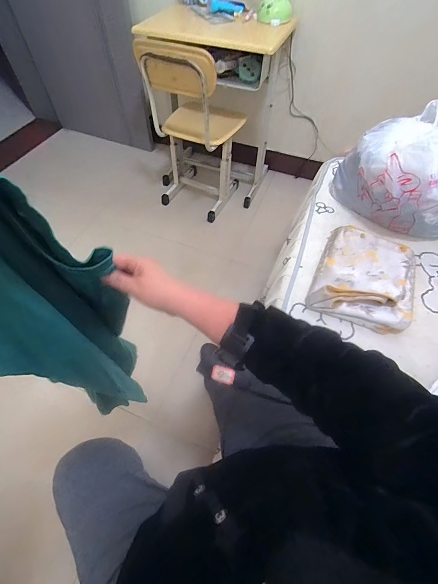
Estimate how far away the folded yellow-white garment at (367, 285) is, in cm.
73.7
